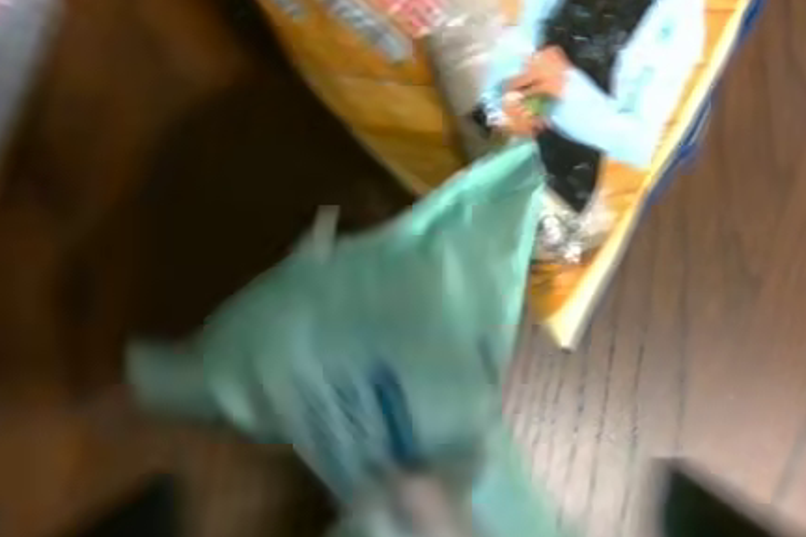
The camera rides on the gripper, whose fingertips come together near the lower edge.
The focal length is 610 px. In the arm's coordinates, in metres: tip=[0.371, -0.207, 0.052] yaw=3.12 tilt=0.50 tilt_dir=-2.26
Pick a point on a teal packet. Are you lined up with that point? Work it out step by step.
Teal packet: at (405, 358)
Spot straight below the gripper: (328, 425)
Error right in the image ~ -0.004 m
Error up in the image ~ 0.027 m
Image right, in the arm's axes = (cos(yaw), sin(yaw)) = (cos(3.12), sin(3.12)) = (-1.000, 0.022)
Image up, in the arm's axes = (-sin(yaw), cos(yaw)) = (-0.022, -1.000)
Move = error right * image right + error up * image up = -0.004 * (-1.000, 0.022) + 0.027 * (-0.022, -1.000) = (0.003, -0.027) m
Goal = tip + move = (0.371, -0.207) + (0.003, -0.027) = (0.374, -0.234) m
Length of the move = sqrt(0.003**2 + (-0.027)**2) = 0.027 m
Lined up (within 0.02 m)? 0.027 >= 0.02, so no
